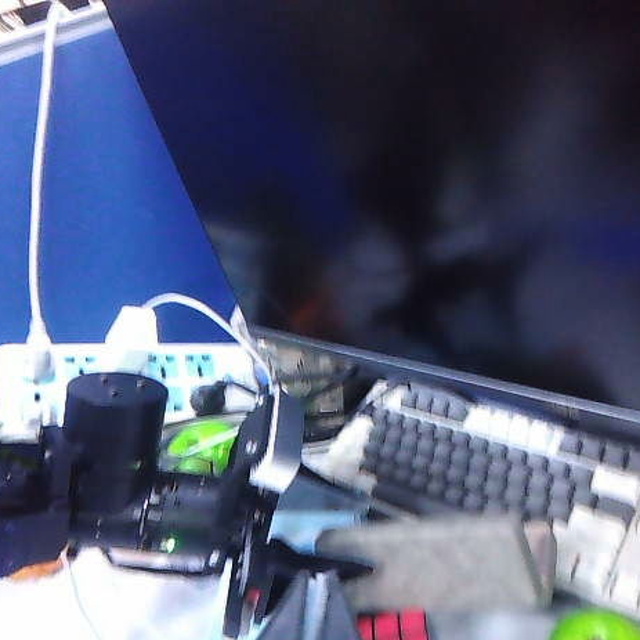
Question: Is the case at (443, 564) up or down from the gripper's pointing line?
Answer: Move down.

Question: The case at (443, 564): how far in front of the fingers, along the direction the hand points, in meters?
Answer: Something like 0.220m.

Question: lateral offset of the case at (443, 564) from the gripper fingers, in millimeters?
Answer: 51mm to the right, roughly.

